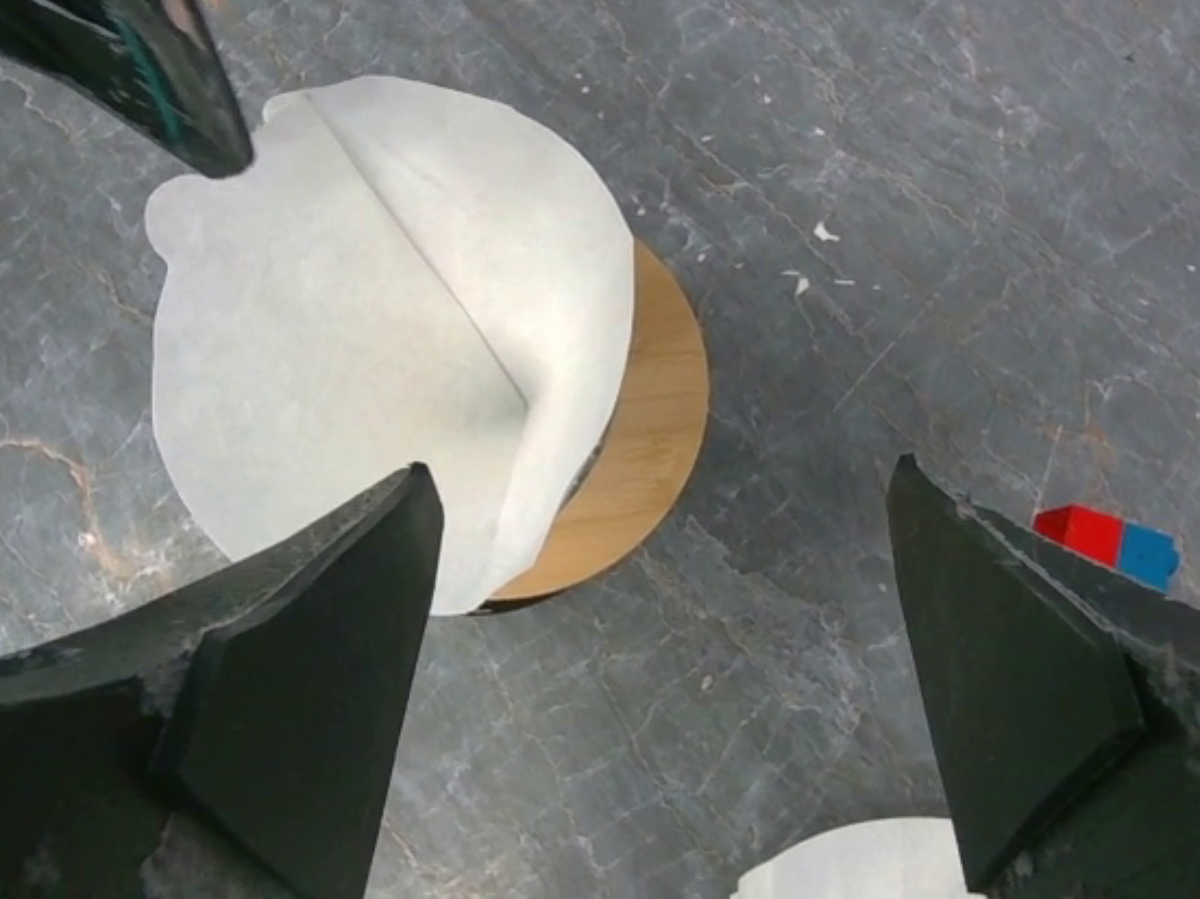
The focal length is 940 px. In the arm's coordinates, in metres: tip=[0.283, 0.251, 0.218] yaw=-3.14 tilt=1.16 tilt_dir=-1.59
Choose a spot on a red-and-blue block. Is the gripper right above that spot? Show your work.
Red-and-blue block: at (1116, 538)
Where the gripper would land: (637, 575)
Gap right in the picture ≈ 0.168 m
Gap up in the picture ≈ 0.011 m
Picture right, in the arm's axes = (cos(yaw), sin(yaw)) = (cos(-3.14), sin(-3.14)) = (-1.000, -0.002)
Picture up, in the arm's axes = (-sin(yaw), cos(yaw)) = (0.002, -1.000)
Move = gap right · picture right + gap up · picture up = 0.168 · (-1.000, -0.002) + 0.011 · (0.002, -1.000) = (-0.168, -0.011) m
Target = tip + move = (0.283, 0.251) + (-0.168, -0.011) = (0.115, 0.240) m
Length of the move = √((-0.168)² + (-0.011)²) = 0.168 m
Lined up (within 0.02 m)? 0.168 ≥ 0.02, so no
